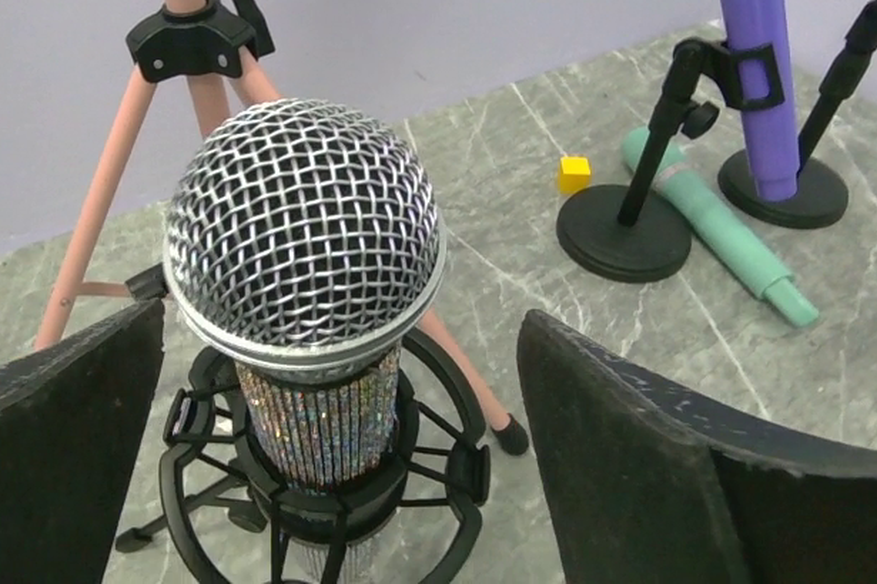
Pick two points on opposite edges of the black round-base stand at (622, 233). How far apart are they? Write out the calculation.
Real size ≈ 11.3 cm
Endpoints: (557, 216), (690, 251)
Size in the image = √((690 − 557)² + (251 − 216)²) = 138 px
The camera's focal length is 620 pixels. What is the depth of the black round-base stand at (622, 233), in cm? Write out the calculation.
Distance = focal length × real size ÷ size in the image = 620 × 11.3 ÷ 138 = 50.8 cm
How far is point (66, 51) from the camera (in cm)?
50.6
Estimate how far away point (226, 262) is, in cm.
10.3
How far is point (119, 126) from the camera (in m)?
0.32
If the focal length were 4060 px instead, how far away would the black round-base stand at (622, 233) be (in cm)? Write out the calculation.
Distance = focal length × real size ÷ size in the image = 4060 × 11.3 ÷ 138 = 332.4 cm
